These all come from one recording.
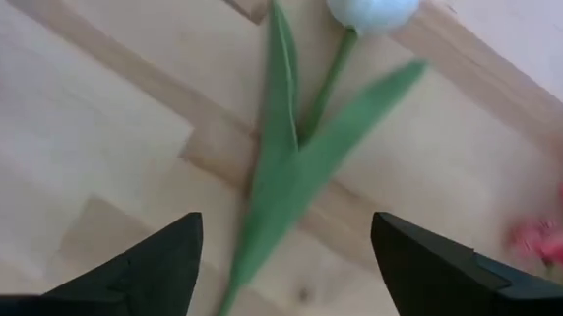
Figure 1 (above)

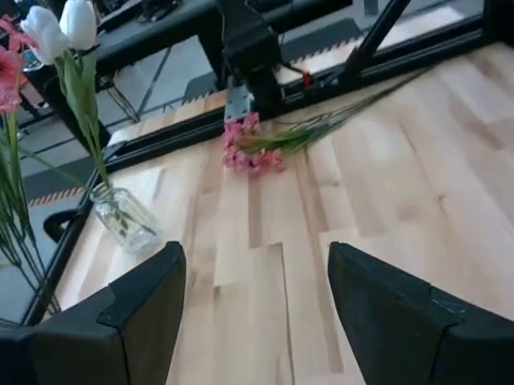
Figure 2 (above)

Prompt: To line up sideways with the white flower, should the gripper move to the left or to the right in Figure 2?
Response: Left.

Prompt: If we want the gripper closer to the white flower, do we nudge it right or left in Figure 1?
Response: Right.

